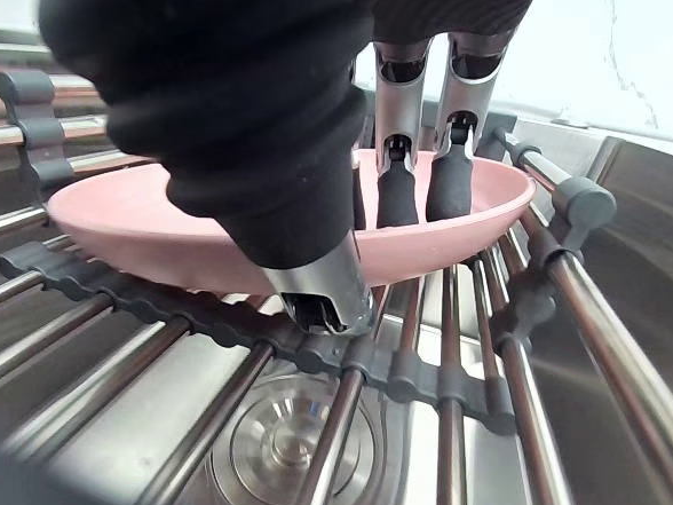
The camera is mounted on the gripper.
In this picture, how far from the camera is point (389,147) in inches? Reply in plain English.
From the viewpoint of this photo, point (389,147) is 6.2 inches away.
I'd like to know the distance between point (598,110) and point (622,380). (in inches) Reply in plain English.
The distance of point (598,110) from point (622,380) is about 17.6 inches.
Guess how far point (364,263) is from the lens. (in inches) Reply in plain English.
In camera coordinates, point (364,263) has a depth of 3.6 inches.
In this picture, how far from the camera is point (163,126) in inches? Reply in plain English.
In camera coordinates, point (163,126) has a depth of 1.8 inches.
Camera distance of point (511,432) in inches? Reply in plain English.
The depth at point (511,432) is 3.9 inches.
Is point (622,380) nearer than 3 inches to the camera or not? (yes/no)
yes
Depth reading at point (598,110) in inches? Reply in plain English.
From the viewpoint of this photo, point (598,110) is 15.4 inches away.
